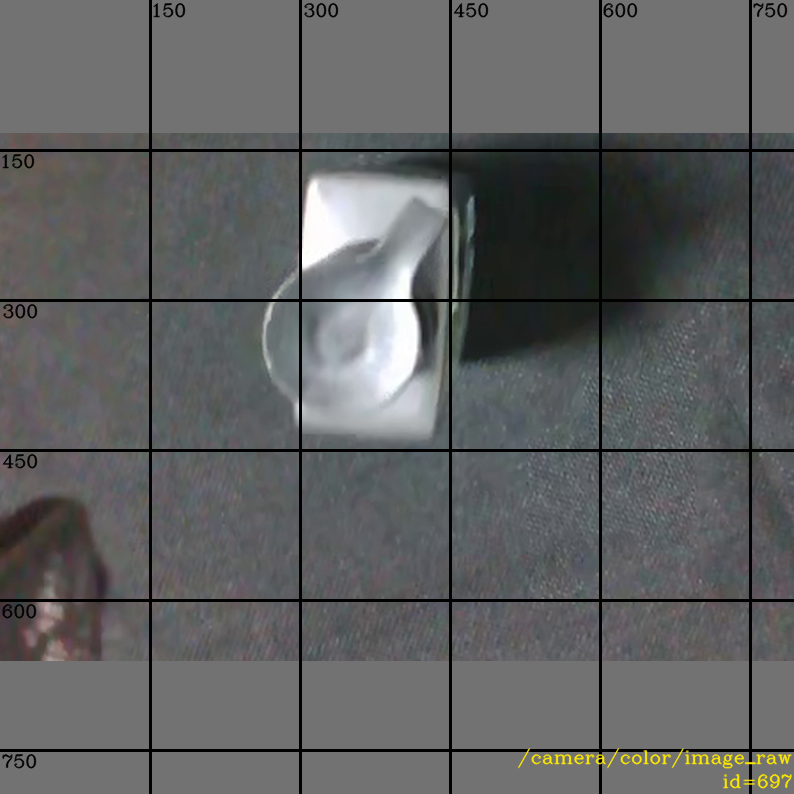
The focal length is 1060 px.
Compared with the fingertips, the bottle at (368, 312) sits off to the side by 0.024 m to the left.
